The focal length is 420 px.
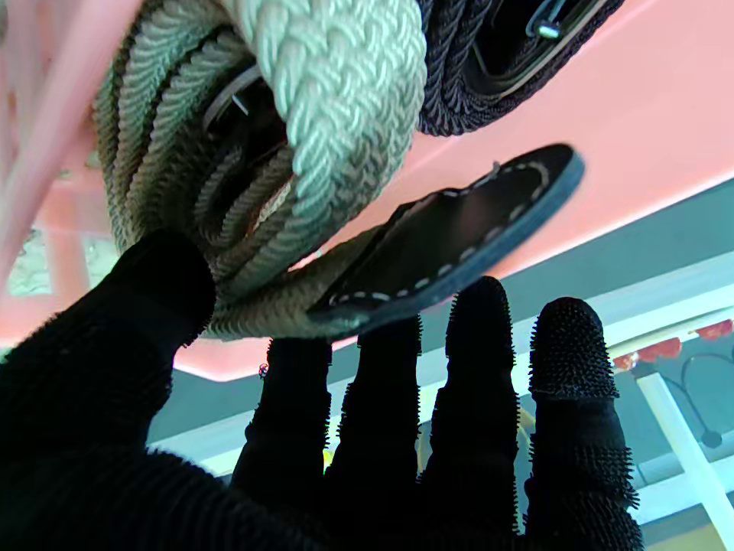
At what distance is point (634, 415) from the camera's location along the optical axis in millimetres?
384

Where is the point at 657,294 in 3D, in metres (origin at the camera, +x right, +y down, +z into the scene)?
(0.291, 0.019, 0.416)

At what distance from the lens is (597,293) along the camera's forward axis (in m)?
0.42

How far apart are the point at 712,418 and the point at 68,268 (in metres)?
0.50

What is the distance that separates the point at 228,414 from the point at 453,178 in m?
0.36

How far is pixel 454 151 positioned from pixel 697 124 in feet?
0.24

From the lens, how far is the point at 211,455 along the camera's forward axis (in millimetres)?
409

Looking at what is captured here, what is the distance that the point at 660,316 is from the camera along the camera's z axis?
16.16 inches

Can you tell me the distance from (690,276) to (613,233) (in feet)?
0.28

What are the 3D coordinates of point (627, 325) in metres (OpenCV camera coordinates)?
(0.257, 0.050, 0.409)

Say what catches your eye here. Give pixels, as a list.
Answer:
- rolled beige braided belt (318,114)
- coiled dark braided belt (456,84)

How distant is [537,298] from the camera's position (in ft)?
1.39

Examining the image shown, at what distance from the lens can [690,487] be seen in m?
0.36

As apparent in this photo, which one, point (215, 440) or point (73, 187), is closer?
point (73, 187)

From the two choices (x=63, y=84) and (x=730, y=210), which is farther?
(x=730, y=210)

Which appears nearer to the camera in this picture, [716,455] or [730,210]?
[716,455]

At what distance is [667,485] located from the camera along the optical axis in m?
0.36

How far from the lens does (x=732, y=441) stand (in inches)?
14.49
